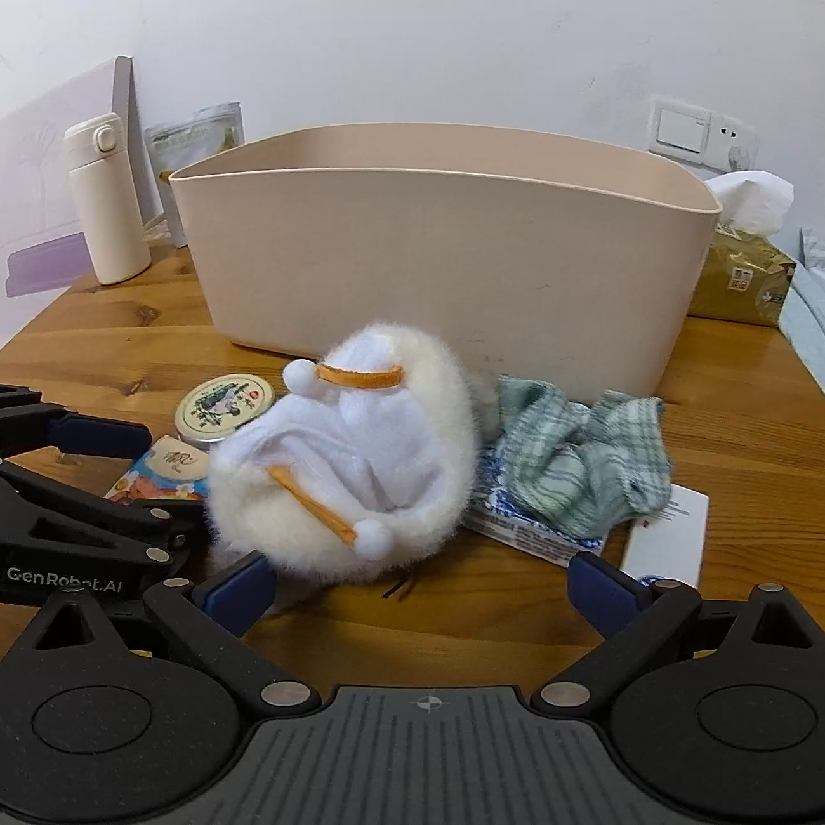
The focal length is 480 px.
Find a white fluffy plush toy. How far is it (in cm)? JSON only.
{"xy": [349, 482], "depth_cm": 14.5}
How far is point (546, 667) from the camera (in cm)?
14.8
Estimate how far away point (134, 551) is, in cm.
10.9
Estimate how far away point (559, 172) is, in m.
0.31
